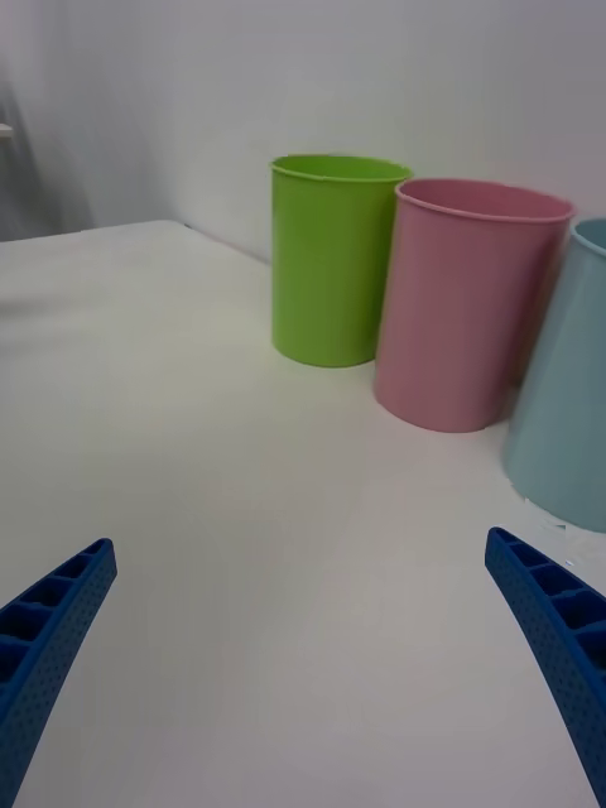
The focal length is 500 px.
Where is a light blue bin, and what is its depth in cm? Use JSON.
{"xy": [573, 405], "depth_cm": 38.6}
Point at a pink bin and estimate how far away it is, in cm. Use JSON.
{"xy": [466, 311], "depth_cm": 45.0}
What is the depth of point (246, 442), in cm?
49.3
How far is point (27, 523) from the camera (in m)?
0.394
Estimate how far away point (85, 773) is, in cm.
26.0
